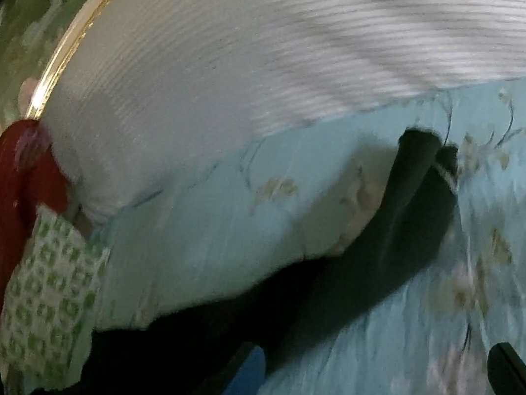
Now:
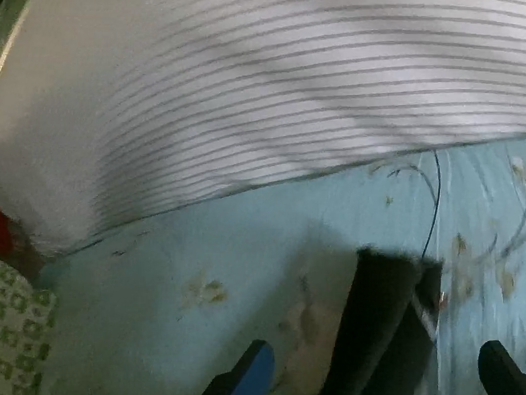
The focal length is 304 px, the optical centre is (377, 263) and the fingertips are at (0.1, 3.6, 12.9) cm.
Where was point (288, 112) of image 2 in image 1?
[344, 66]
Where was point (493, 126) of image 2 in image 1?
[485, 74]
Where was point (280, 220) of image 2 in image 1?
[338, 139]
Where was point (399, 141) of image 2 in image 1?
[421, 87]
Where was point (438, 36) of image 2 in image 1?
[444, 16]
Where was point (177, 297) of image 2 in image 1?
[250, 200]
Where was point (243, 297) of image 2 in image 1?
[311, 187]
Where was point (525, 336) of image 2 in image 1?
[523, 191]
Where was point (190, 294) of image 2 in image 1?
[264, 195]
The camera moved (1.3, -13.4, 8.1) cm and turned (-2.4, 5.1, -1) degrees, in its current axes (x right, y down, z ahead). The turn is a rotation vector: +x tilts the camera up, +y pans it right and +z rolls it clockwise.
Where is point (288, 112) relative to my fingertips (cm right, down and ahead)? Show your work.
Same point in image 1: (344, 66)
Lens distortion: too large to triangulate
Depth ≈ 22.4 cm
Right of the camera ≈ -7.4 cm
Down from the camera ≈ -12.6 cm
From the fingertips = (right, down, depth) - fingertips = (-7.4, -12.6, 22.4) - (0.1, 3.6, 12.9) = (-7.5, -16.2, 9.5) cm
Between the fingers? no
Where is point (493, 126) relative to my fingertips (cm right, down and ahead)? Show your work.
Same point in image 1: (485, 74)
Lens distortion: too large to triangulate
Depth ≈ 23.2 cm
Right of the camera ≈ 10.1 cm
Down from the camera ≈ -11.9 cm
From the fingertips = (right, down, depth) - fingertips = (10.1, -11.9, 23.2) - (0.1, 3.6, 12.9) = (10.0, -15.5, 10.3) cm
Between the fingers? no
